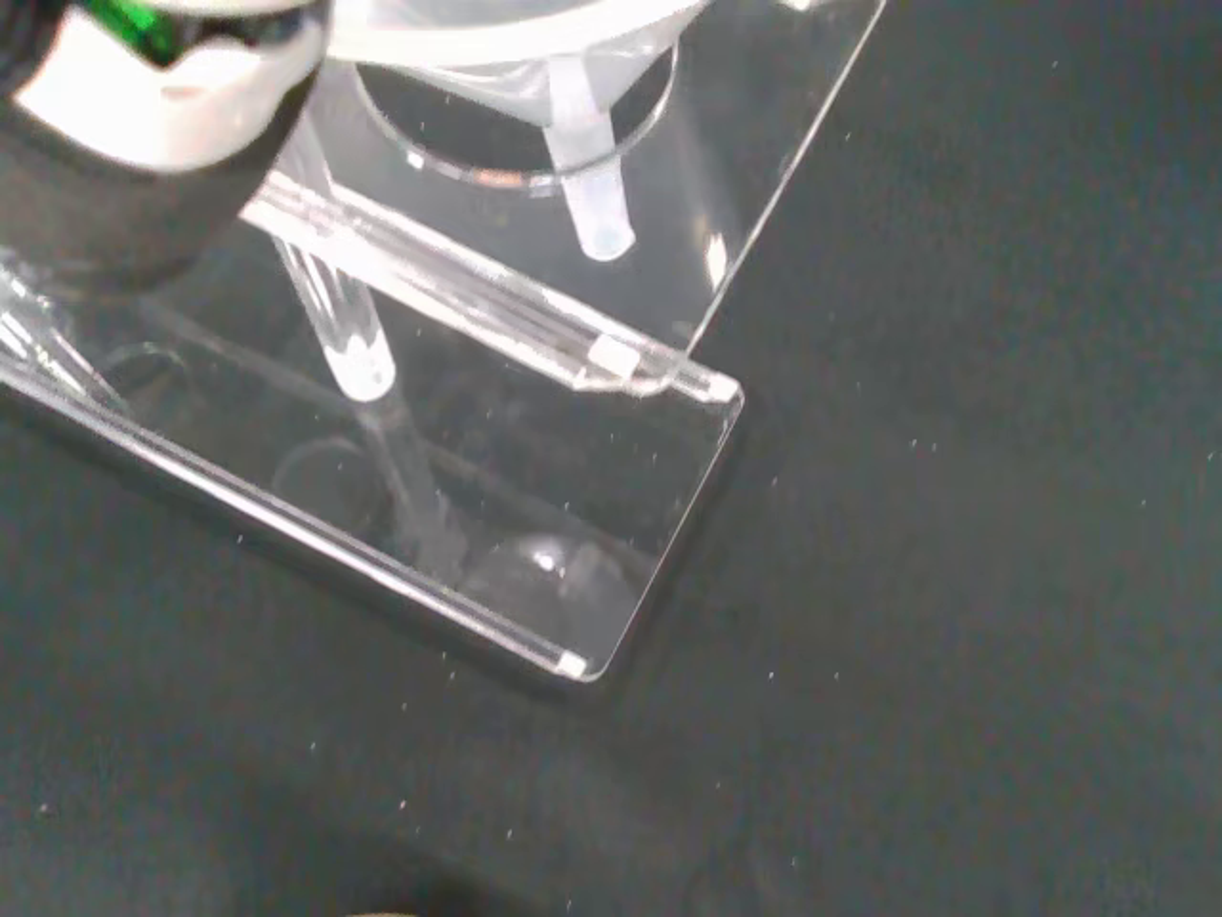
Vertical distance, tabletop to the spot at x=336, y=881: 0 cm
